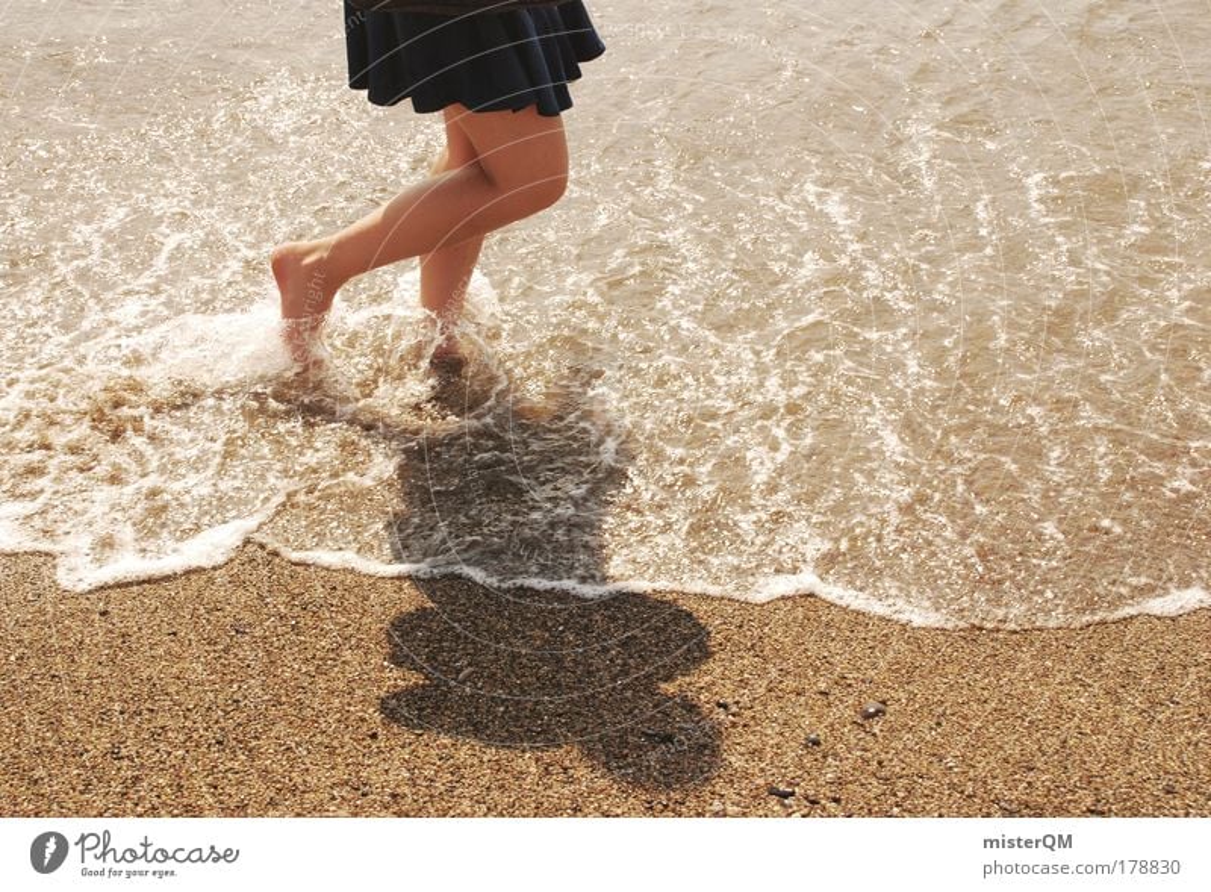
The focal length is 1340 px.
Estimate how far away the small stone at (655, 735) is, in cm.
273.6
